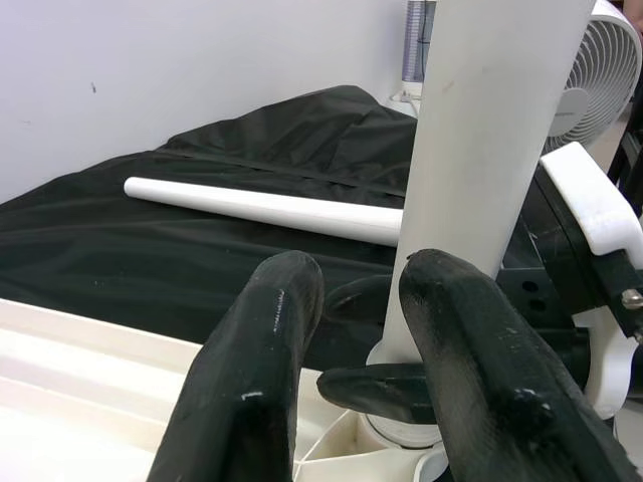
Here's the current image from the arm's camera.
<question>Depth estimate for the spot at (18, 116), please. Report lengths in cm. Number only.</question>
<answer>46.0</answer>
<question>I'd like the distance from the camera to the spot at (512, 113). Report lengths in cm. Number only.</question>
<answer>11.3</answer>
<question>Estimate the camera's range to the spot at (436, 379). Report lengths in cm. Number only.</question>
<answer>7.4</answer>
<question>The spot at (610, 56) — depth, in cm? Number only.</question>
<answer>49.3</answer>
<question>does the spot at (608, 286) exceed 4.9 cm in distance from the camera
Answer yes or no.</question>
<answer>Yes.</answer>
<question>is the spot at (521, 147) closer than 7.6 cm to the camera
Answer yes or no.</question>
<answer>No.</answer>
